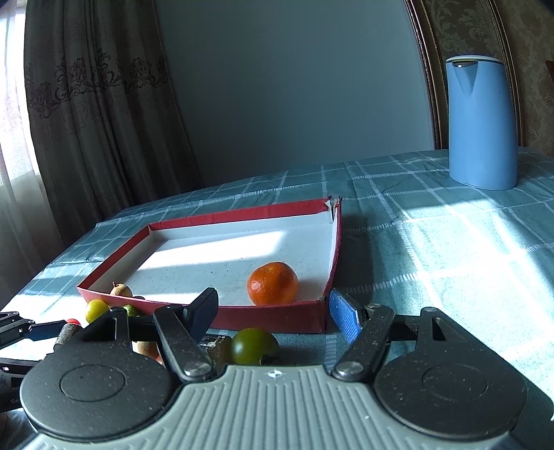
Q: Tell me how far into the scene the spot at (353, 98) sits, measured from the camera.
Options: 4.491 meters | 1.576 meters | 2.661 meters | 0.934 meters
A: 0.934 meters
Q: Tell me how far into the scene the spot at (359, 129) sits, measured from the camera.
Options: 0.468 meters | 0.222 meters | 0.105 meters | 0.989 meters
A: 0.989 meters
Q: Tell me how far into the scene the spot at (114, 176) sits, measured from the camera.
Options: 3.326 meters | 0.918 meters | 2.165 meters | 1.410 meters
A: 0.918 meters
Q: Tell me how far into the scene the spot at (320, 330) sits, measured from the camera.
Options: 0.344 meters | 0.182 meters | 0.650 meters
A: 0.182 meters
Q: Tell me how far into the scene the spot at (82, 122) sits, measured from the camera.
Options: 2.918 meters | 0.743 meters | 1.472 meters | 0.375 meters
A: 0.743 meters
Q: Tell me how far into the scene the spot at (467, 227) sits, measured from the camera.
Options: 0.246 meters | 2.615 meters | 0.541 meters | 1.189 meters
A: 0.246 meters
